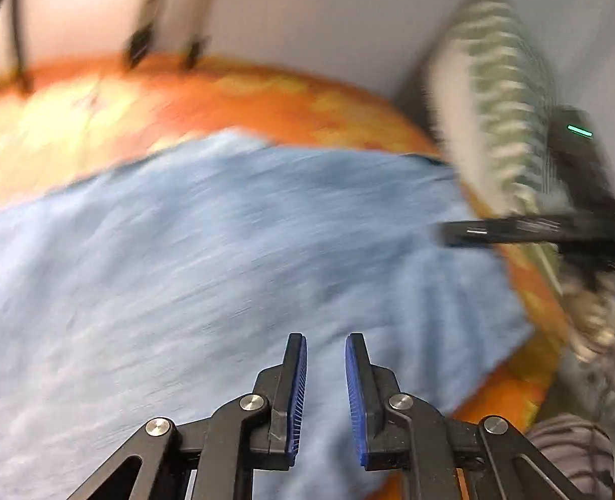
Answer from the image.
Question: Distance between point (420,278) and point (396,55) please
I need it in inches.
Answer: approximately 21 inches

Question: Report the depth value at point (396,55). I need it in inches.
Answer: approximately 21 inches

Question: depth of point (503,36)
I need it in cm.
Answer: approximately 41 centimetres

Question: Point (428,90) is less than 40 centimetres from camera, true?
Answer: nope

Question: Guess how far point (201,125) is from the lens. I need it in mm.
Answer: approximately 271 millimetres

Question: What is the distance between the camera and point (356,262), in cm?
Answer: approximately 20 centimetres

